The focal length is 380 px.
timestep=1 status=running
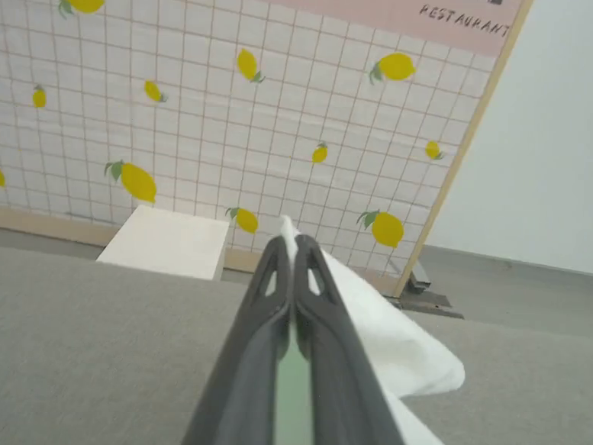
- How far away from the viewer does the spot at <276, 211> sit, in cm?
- I'd estimate 86.2 cm.
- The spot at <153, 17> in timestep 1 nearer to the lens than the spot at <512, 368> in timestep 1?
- No
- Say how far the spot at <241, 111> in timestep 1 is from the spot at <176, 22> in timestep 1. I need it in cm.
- About 19.7 cm.
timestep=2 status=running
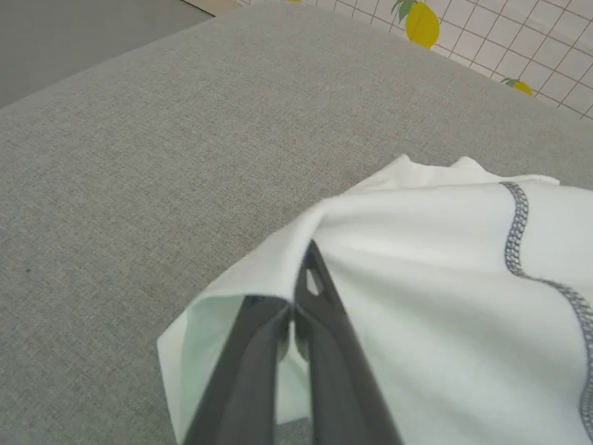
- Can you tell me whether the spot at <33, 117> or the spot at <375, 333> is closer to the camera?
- The spot at <375, 333>, it seems.
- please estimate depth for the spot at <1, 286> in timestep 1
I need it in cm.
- I'd say 31.3 cm.
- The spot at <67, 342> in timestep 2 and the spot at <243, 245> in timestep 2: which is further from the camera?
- Probably the spot at <243, 245> in timestep 2.
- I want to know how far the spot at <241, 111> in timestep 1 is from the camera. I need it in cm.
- I'd say 75.2 cm.
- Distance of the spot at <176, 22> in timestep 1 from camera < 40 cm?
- No
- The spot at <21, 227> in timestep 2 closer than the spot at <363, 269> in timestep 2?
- No
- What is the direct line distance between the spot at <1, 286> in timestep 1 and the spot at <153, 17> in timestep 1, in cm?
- Roughly 55.7 cm in a straight line.
